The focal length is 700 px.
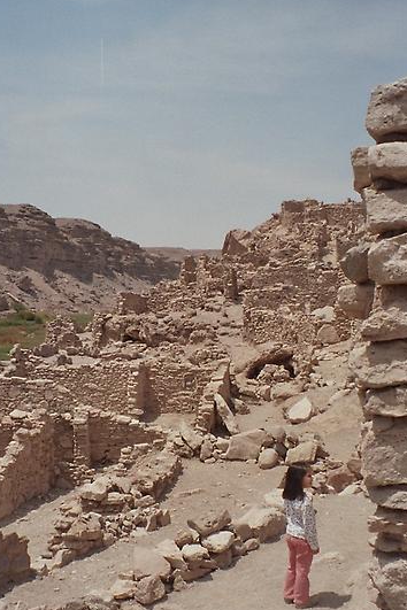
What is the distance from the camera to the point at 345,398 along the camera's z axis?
13230 millimetres

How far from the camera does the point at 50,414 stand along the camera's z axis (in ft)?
40.8

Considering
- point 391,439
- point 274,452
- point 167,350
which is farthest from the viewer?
point 167,350

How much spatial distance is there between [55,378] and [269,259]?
1376 centimetres

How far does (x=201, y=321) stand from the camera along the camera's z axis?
23040 mm

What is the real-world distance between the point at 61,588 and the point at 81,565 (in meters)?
0.63

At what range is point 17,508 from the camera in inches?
449

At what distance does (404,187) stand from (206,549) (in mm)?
4713

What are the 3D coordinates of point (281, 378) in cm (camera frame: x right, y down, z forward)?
(180, 172, 1639)

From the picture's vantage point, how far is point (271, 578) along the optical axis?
22.4ft

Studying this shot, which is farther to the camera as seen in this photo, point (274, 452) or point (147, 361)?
point (147, 361)

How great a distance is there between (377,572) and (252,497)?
6.48 metres

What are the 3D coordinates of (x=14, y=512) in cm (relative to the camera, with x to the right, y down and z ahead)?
(-312, 343, 1123)

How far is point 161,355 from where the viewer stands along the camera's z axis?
17.0 m

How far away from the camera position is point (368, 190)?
12.7 feet

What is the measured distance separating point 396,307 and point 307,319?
48.6ft

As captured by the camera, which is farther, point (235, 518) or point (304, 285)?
point (304, 285)

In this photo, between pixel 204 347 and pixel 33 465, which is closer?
pixel 33 465

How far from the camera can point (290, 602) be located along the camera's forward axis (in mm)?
6202

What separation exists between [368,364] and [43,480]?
9590 millimetres

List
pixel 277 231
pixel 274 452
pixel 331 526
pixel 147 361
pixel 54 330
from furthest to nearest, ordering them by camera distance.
pixel 277 231 → pixel 54 330 → pixel 147 361 → pixel 274 452 → pixel 331 526

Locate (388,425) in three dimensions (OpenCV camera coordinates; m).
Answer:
(0.97, 0.64, 3.71)

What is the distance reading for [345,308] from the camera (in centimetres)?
426
